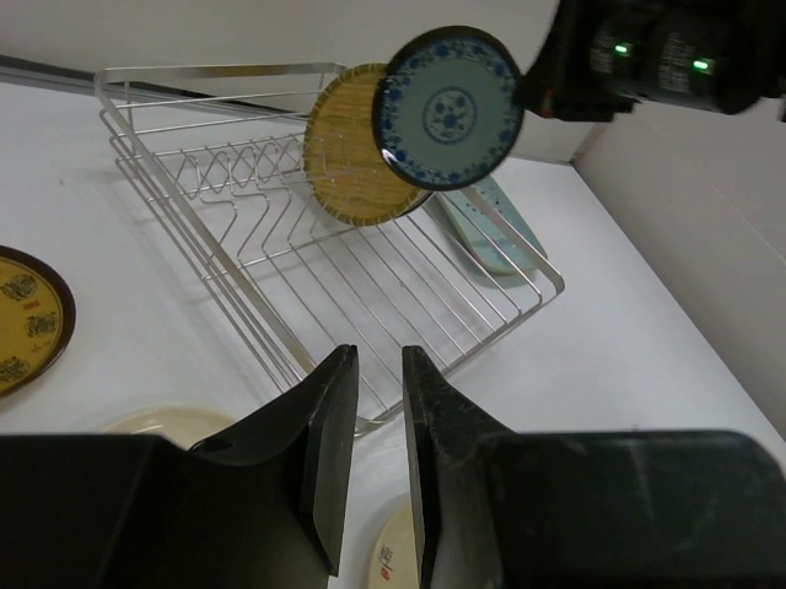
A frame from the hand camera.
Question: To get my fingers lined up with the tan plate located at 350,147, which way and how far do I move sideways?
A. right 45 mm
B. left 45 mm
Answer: B

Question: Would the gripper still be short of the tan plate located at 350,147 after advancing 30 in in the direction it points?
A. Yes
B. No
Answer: B

